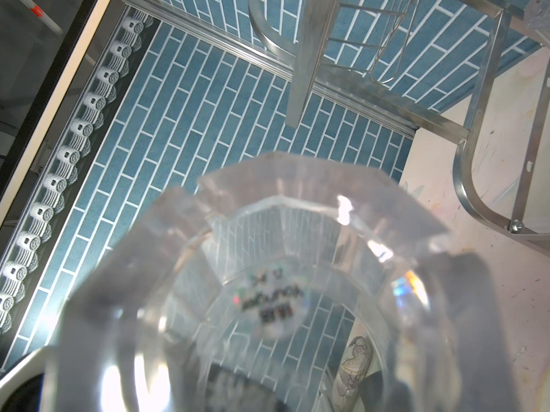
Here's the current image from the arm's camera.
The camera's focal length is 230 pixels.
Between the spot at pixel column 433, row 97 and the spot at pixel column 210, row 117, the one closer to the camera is the spot at pixel column 433, row 97.
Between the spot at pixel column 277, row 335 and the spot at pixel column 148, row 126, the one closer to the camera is the spot at pixel column 277, row 335.
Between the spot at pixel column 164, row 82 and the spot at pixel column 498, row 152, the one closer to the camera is the spot at pixel column 498, row 152.
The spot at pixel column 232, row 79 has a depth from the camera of 73.0 cm.
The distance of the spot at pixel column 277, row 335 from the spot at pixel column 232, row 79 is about 67.3 cm.
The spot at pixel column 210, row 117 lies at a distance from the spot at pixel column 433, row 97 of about 61.9 cm.
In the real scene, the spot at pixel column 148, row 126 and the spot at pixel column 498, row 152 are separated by 81.8 cm, point to point.
